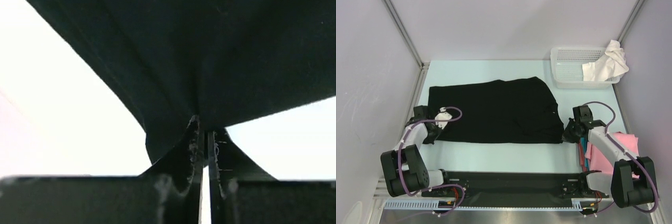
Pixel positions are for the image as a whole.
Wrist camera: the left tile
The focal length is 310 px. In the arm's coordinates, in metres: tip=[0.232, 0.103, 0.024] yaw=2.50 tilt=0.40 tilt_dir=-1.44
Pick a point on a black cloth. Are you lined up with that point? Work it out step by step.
Black cloth: at (215, 6)
Going straight down, the gripper lands at: (214, 107)
Gap right in the picture: about -0.002 m
Gap up in the picture: about 0.051 m
Picture right, in the arm's axes = (cos(yaw), sin(yaw)) = (cos(2.50), sin(2.50)) = (-0.801, 0.598)
Picture up, in the arm's axes = (-sin(yaw), cos(yaw)) = (-0.598, -0.801)
Move = gap right * picture right + gap up * picture up = -0.002 * (-0.801, 0.598) + 0.051 * (-0.598, -0.801) = (-0.029, -0.042) m
Target = tip + move = (0.232, 0.103) + (-0.029, -0.042) = (0.203, 0.061) m
Length of the move = sqrt((-0.029)^2 + (-0.042)^2) = 0.051 m
Lined up (within 0.02 m)? 0.051 >= 0.02, so no
